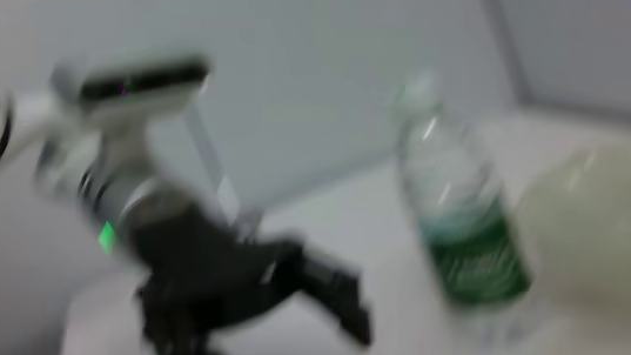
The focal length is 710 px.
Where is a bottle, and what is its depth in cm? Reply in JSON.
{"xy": [451, 189], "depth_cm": 43.1}
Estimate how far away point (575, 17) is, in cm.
75.3
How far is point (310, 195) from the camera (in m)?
0.872
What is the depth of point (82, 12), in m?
0.815
